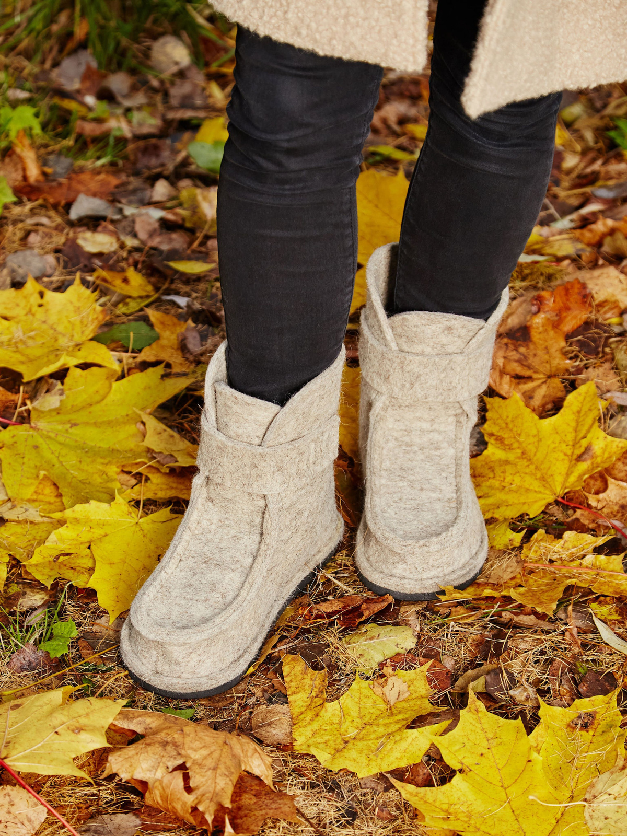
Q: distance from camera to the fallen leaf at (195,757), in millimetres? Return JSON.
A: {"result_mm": 781}
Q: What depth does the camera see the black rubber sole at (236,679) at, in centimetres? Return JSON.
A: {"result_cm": 85.5}
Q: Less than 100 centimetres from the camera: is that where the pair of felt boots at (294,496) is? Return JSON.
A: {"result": true}
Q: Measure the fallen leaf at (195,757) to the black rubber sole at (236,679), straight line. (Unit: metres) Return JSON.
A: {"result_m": 0.086}
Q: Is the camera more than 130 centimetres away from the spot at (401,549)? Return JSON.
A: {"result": false}
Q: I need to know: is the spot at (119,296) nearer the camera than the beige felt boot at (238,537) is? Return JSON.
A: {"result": false}
